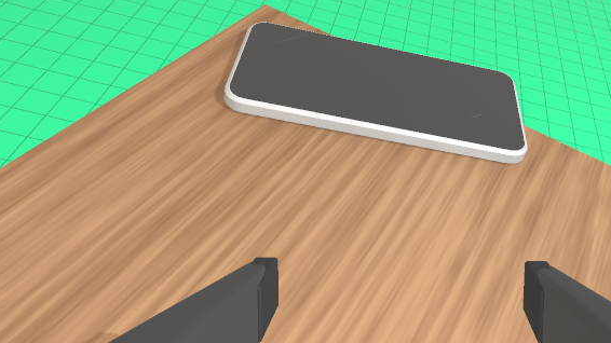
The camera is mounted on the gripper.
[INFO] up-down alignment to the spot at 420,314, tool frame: 37 mm down
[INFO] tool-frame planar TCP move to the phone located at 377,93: 12 mm left, 34 mm up
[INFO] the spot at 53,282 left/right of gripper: Left
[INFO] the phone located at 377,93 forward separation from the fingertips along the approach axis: 158 mm
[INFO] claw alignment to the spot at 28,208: 131 mm left, 1 mm up
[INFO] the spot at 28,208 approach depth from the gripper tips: 68 mm
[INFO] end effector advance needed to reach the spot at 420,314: 67 mm
